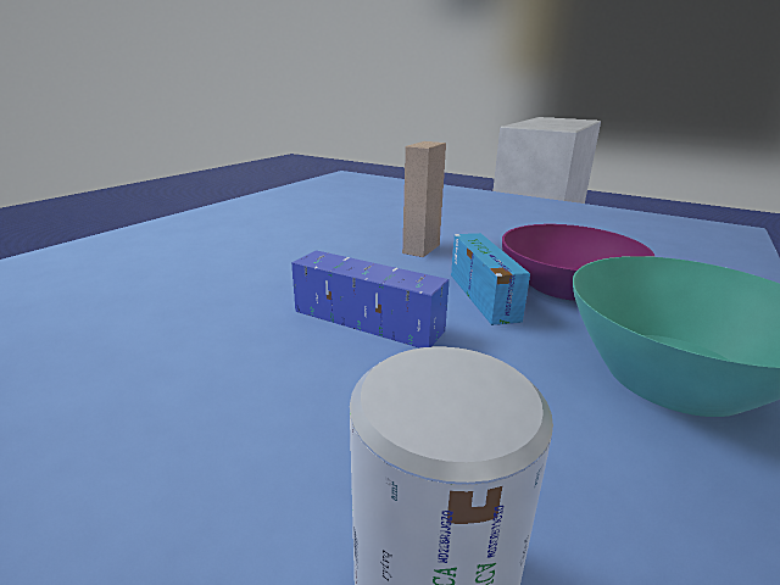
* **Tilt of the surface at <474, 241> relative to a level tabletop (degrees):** 1 deg
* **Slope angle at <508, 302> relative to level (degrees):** 90 deg
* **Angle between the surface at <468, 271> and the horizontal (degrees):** 90 deg
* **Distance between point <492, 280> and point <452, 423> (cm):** 29.0 cm
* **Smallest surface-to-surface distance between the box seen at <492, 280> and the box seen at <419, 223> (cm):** 6.6 cm
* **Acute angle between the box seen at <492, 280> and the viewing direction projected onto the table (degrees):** 12 deg
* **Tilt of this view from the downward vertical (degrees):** 65 deg
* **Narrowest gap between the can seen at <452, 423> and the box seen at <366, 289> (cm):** 16.5 cm
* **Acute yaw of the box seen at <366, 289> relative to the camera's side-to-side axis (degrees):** 28 deg
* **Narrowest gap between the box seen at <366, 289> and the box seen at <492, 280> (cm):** 4.7 cm
